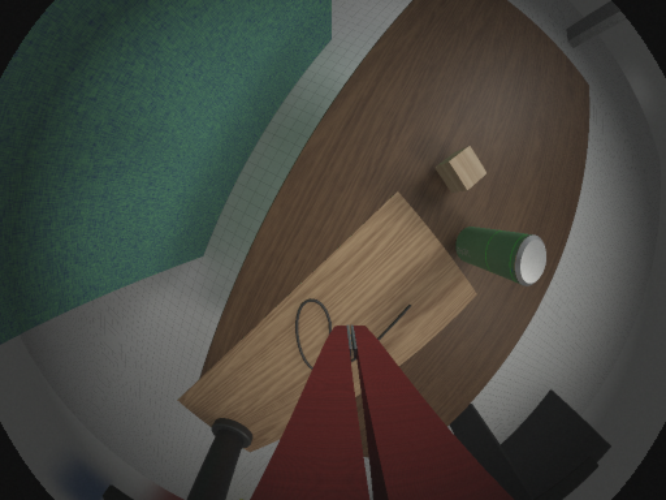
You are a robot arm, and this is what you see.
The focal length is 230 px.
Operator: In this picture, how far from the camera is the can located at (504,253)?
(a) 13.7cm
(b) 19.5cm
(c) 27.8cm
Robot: (b)
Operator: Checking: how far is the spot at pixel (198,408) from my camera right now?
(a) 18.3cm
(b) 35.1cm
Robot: (b)
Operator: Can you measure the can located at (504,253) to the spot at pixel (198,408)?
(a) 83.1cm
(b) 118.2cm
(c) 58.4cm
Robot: (c)
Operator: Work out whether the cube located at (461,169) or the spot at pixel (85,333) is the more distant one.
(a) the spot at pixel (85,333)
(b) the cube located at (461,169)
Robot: (a)
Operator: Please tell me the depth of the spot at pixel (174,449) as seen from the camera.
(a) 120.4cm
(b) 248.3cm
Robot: (a)
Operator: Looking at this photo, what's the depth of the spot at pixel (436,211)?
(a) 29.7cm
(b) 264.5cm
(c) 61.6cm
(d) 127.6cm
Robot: (a)
